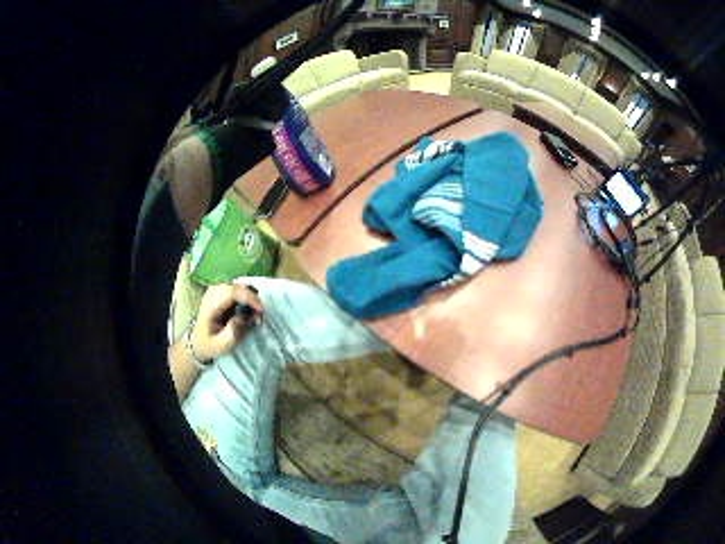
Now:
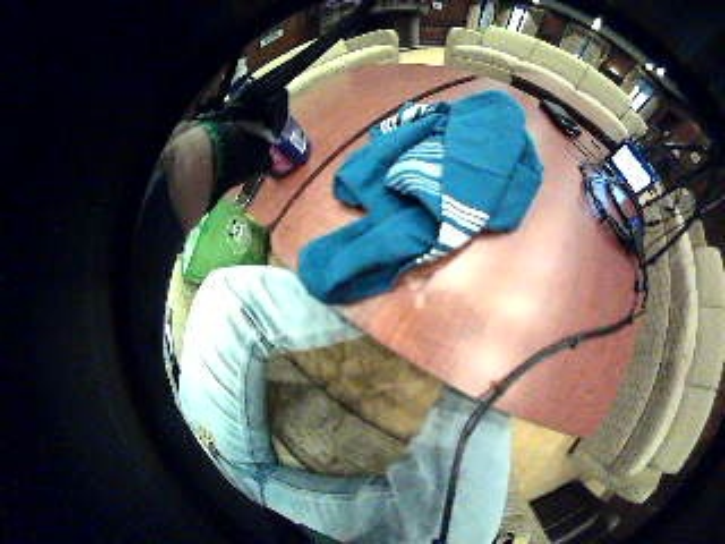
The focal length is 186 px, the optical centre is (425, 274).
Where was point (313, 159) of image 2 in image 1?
[338, 183]
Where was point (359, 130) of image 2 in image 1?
[381, 159]
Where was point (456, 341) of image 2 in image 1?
[469, 353]
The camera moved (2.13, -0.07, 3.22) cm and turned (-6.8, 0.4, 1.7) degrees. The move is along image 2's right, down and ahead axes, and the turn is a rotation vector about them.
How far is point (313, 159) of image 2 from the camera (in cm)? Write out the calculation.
Match in image 1: (338, 183)
Lens distortion: too large to triangulate
Depth ≈ 22.8 cm
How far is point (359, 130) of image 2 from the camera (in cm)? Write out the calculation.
Match in image 1: (381, 159)
Lens distortion: too large to triangulate
Depth ≈ 24.4 cm
